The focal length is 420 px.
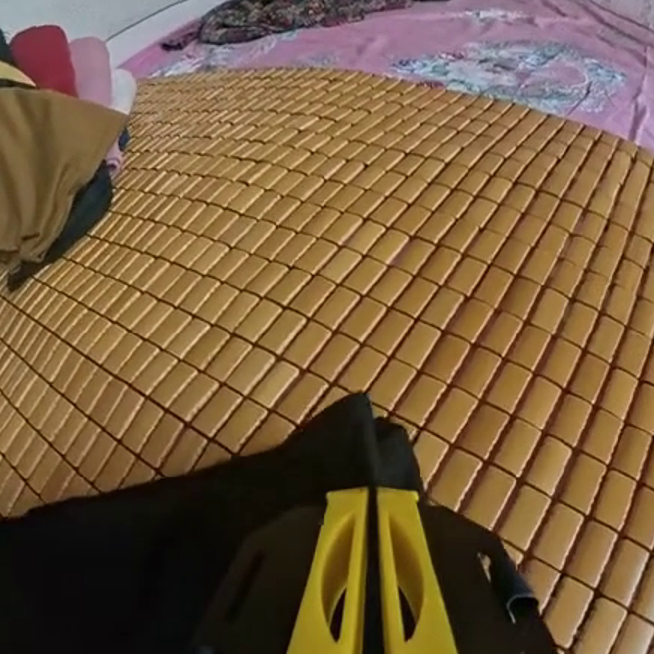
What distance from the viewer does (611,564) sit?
0.526 ft

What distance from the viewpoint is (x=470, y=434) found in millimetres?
217

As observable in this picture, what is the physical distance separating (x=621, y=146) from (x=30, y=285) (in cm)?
62.9

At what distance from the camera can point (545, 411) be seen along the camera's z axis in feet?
0.72

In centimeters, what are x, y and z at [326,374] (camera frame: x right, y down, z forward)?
(-0.1, 2.8, 25.6)

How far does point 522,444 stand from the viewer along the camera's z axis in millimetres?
207

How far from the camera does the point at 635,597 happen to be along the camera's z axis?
5.77 inches

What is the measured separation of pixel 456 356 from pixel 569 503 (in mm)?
108

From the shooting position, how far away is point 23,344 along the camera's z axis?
14.07 inches

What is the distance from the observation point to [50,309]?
1.224 ft

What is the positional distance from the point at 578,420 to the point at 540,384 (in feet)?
0.10

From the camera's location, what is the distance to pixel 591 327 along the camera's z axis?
25.3 cm

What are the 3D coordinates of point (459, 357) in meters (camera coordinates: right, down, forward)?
(0.079, 0.016, 0.249)

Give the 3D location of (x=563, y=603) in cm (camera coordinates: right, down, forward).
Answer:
(11.7, 12.5, 15.2)

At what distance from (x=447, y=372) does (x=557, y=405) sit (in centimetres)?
6.8

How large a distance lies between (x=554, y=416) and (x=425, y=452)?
3.13 inches

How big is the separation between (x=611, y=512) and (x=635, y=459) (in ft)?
0.13

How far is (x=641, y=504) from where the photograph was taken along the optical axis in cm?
17.8
